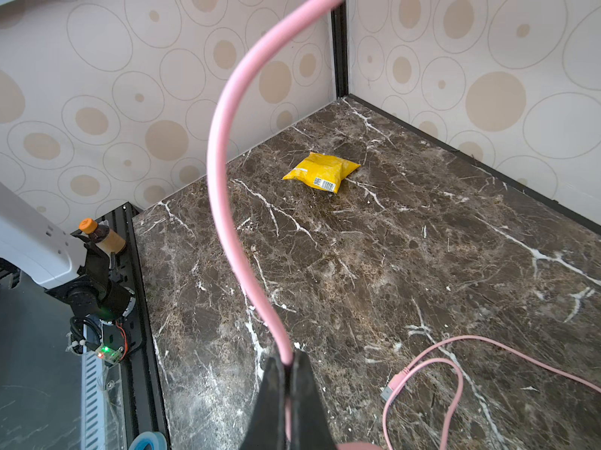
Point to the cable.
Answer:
[218,156]

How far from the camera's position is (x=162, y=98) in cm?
58.9

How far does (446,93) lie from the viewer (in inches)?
22.28

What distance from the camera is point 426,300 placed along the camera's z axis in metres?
0.405

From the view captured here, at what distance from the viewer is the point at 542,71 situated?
0.417 m

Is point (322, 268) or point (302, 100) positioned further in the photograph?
point (302, 100)

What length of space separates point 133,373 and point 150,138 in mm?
499

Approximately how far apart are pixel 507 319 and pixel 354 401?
0.794ft

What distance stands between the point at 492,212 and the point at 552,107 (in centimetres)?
17.7

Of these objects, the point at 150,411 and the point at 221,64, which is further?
the point at 221,64

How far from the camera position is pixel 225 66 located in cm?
62.3

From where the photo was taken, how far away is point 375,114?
0.704 m

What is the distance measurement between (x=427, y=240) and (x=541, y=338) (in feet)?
0.608

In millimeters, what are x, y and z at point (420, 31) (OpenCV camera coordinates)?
(253, -386, 545)

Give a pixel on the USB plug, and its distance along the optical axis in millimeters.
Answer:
[394,385], 345 millimeters

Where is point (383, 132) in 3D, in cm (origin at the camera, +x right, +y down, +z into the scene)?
(21.1, -22.2, 65.5)

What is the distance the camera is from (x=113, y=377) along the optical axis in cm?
41.5

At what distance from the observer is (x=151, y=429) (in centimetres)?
36.5

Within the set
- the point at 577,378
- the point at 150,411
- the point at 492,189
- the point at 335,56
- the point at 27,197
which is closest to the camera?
the point at 577,378
